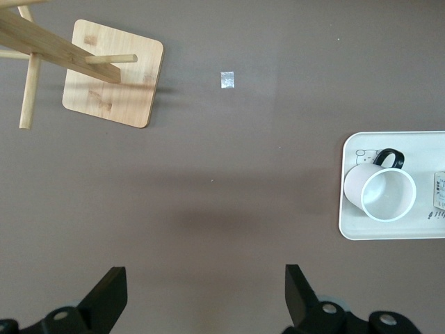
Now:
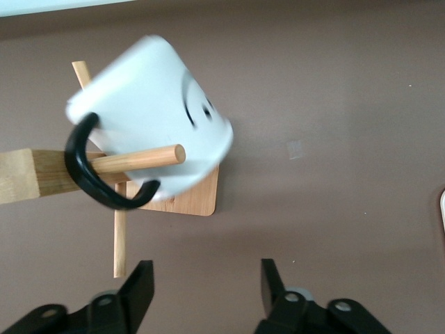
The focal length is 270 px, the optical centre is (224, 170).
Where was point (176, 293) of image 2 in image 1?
[104, 193]
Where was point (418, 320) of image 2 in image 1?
[305, 241]
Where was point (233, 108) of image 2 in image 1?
[177, 30]
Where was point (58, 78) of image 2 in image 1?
out of view
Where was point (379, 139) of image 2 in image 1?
[303, 83]
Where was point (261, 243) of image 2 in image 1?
[186, 160]
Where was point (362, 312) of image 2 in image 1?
on the gripper
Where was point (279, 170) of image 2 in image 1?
[211, 96]
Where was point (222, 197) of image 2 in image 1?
[156, 113]
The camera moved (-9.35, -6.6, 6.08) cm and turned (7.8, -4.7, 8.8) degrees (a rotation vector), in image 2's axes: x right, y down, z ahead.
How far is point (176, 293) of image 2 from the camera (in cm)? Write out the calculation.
In image 1: (104, 193)
Lens distortion: small
Corrected for the turn = (104, 193) rotated by (-7.8, 4.7, -8.8) degrees = (135, 246)
Parallax in y = 246 - 293 = -47 px
Pixels from centre = 246 - 170 = 76 px
Depth = (focal length * move down - pixels from centre * move ahead) / parallax = (270 * (-6.6) - 76 * 6.08) / (-47) = (-1782 - 462.08) / (-47) = -2244.08 / (-47) = 47.7 cm
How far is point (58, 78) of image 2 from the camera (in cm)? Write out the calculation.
In image 1: out of view, so can't triangulate
Estimated depth ≈ 48.0 cm
